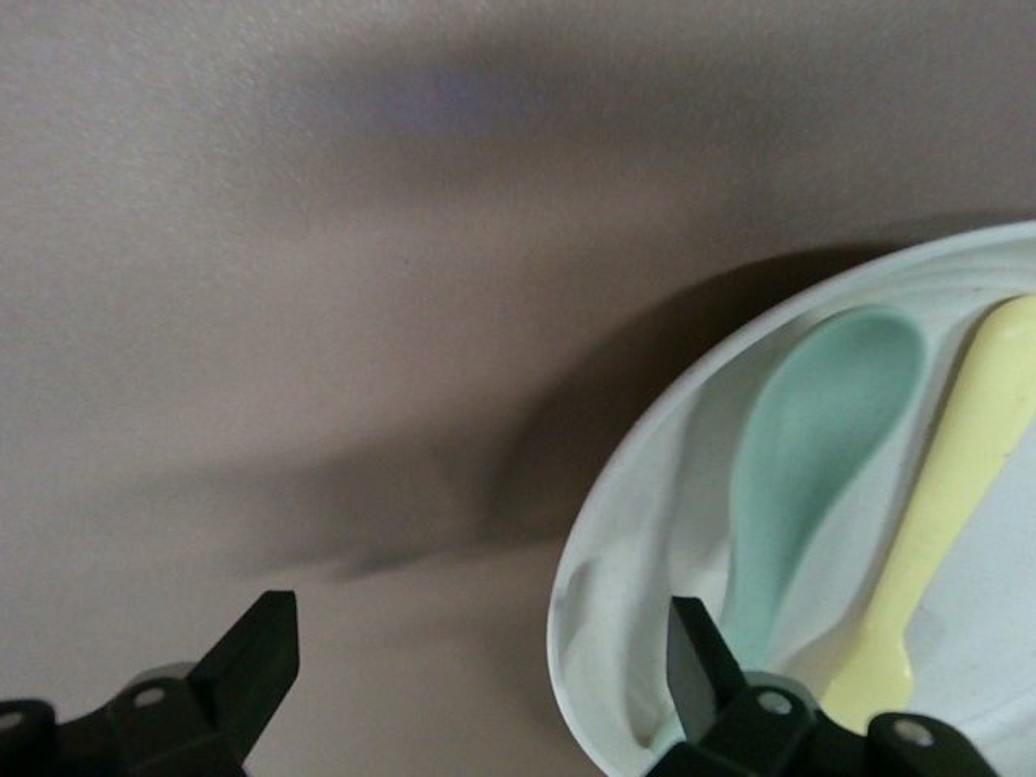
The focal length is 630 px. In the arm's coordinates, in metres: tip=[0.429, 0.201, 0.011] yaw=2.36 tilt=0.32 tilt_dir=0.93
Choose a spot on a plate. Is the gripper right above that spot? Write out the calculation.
Plate: at (649, 541)
Going straight down, the gripper lands at: (483, 588)
Error right in the picture ≈ 0.047 m
Error up in the picture ≈ 0.017 m
Picture right, in the arm's axes = (cos(yaw), sin(yaw)) = (cos(2.36), sin(2.36)) = (-0.710, 0.704)
Picture up, in the arm's axes = (-sin(yaw), cos(yaw)) = (-0.704, -0.710)
Move = error right × picture right + error up × picture up = 0.047 × (-0.710, 0.704) + 0.017 × (-0.704, -0.710) = (-0.045, 0.021) m
Target = tip + move = (0.429, 0.201) + (-0.045, 0.021) = (0.384, 0.222) m
Length of the move = √((-0.045)² + 0.021²) = 0.050 m
Lined up (within 0.02 m)? 0.050 ≥ 0.02, so no
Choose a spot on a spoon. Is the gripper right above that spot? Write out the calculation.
Spoon: at (832, 400)
Going straight down, the gripper lands at: (483, 588)
Error right in the picture ≈ 0.087 m
Error up in the picture ≈ 0.060 m
Picture right, in the arm's axes = (cos(yaw), sin(yaw)) = (cos(2.36), sin(2.36)) = (-0.710, 0.704)
Picture up, in the arm's axes = (-sin(yaw), cos(yaw)) = (-0.704, -0.710)
Move = error right × picture right + error up × picture up = 0.087 × (-0.710, 0.704) + 0.060 × (-0.704, -0.710) = (-0.104, 0.019) m
Target = tip + move = (0.429, 0.201) + (-0.104, 0.019) = (0.325, 0.220) m
Length of the move = √((-0.104)² + 0.019²) = 0.106 m
Lined up (within 0.02 m)? 0.106 ≥ 0.02, so no
